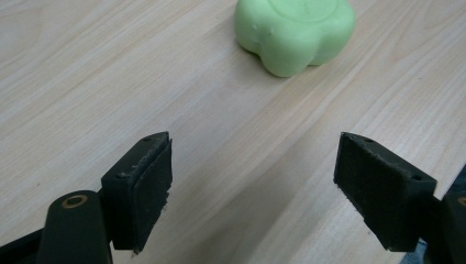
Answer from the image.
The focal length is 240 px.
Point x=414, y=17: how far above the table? roughly 0 mm
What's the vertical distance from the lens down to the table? roughly 130 mm
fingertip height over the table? roughly 21 mm
